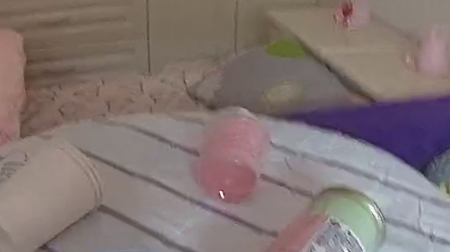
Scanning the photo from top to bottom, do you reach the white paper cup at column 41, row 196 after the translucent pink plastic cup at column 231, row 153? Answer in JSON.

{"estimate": "yes"}

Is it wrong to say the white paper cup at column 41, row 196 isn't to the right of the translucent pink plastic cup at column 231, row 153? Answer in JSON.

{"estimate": "no"}

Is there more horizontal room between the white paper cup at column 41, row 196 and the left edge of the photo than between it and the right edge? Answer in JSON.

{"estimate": "no"}

